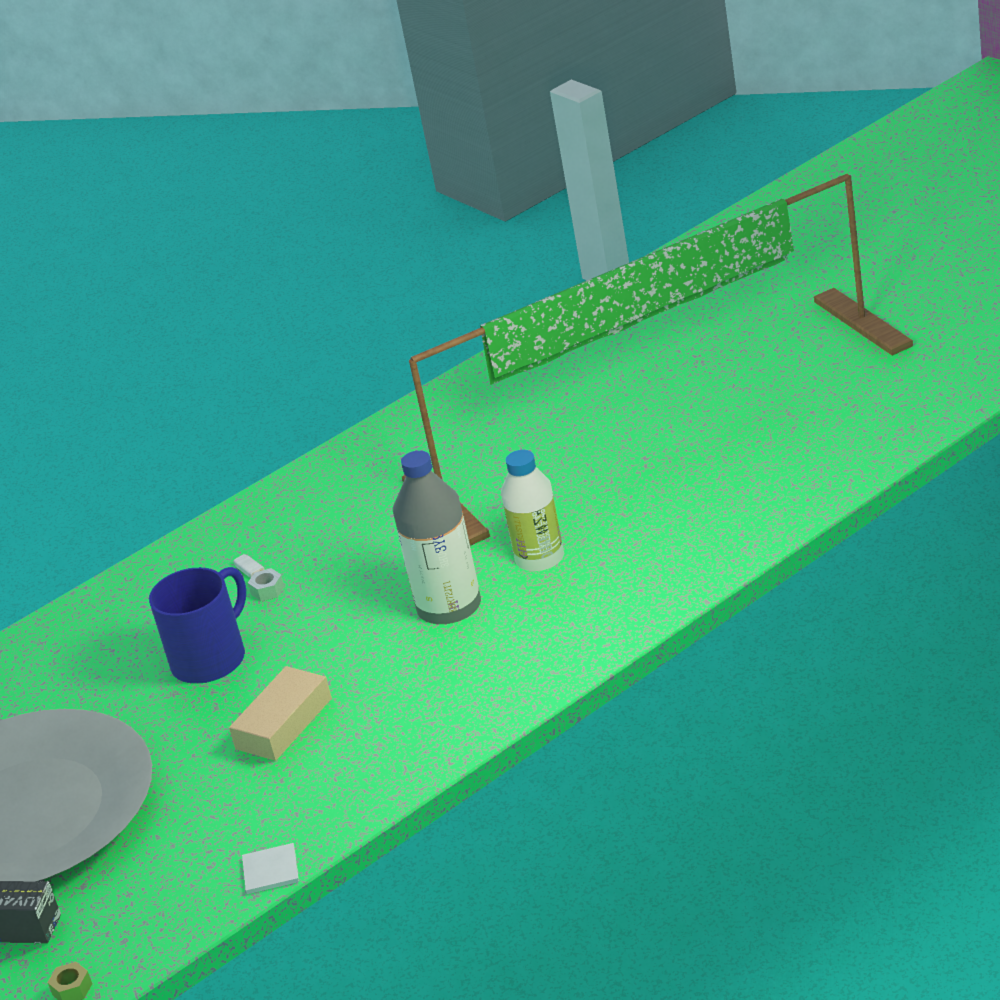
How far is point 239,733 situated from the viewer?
8.077ft

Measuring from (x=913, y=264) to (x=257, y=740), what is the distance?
1.07 meters

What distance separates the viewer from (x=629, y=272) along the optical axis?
2.72 metres

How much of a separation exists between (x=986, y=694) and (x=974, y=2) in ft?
5.86

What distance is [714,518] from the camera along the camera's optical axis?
266.3 centimetres

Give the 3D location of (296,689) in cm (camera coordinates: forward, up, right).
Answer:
(249.6, -19.0, -20.4)

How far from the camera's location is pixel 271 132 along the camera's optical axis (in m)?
5.09

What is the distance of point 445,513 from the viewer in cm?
252.2

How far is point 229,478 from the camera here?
4057 millimetres

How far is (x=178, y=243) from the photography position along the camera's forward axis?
15.613 feet

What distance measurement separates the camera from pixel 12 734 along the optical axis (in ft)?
8.33

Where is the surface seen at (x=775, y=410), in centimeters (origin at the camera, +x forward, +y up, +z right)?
(281.2, 10.1, 31.1)

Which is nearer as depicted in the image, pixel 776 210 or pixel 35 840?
pixel 35 840

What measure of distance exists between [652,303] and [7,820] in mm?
897

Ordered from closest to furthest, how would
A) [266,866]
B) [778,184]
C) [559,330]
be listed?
[266,866] → [559,330] → [778,184]

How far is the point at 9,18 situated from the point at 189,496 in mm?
1617
